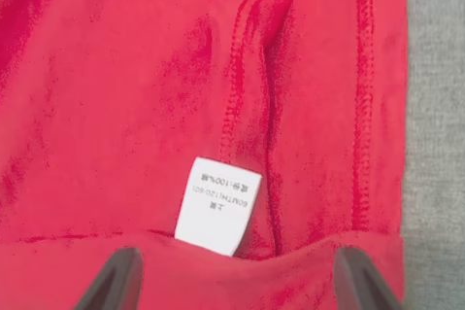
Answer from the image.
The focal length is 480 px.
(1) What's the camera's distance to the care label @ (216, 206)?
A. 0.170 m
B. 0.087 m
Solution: A
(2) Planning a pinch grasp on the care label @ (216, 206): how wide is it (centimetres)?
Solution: 2.6 cm
